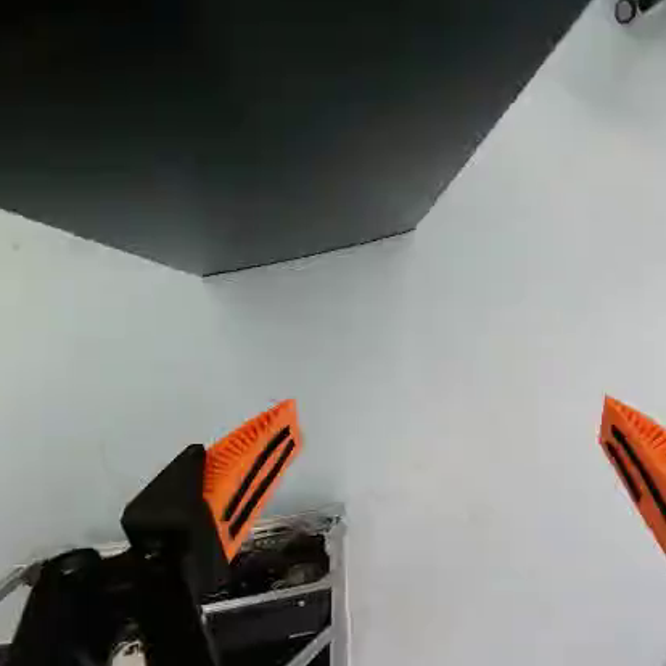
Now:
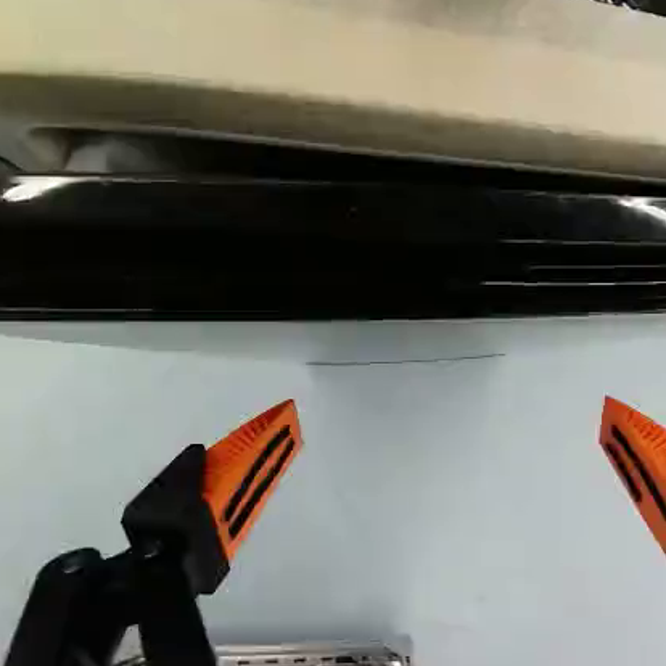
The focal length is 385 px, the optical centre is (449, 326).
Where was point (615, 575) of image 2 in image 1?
[539, 430]
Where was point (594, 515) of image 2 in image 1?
[516, 379]
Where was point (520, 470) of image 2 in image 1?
[439, 343]
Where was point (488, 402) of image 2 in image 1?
[400, 280]
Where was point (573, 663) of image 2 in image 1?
[505, 511]
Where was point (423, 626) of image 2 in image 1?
[358, 495]
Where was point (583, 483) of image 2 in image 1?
[503, 351]
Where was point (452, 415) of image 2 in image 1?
[364, 295]
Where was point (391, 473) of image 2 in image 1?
[306, 357]
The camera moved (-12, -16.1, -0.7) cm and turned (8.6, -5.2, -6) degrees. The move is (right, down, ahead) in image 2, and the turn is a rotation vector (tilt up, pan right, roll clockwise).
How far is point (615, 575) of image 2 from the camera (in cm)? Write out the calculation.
Same point in image 1: (539, 430)
Lens distortion: small
Corrected for the turn = (539, 430) rotated by (-8.6, 5.2, 6) degrees = (567, 510)
Disparity in y = 510 - 575 = -65 px
Pixels from centre = 510 - 326 = 184 px
Depth = (focal length * move down - pixels from centre * move ahead) / disparity = (385 * (-16.1) - 184 * (-0.7)) / (-65) = (-6198.5 - (-128.8)) / (-65) = -6069.7 / (-65) = 93.4 cm
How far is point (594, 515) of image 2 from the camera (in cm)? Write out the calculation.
Same point in image 1: (516, 379)
Lens distortion: small
Corrected for the turn = (516, 379) rotated by (-8.6, 5.2, 6) degrees = (546, 450)
Disparity in y = 450 - 515 = -65 px
Pixels from centre = 450 - 326 = 124 px
Depth = (focal length * move down - pixels from centre * move ahead) / disparity = (385 * (-16.1) - 124 * (-0.7)) / (-65) = (-6198.5 - (-86.8)) / (-65) = -6111.7 / (-65) = 94.0 cm
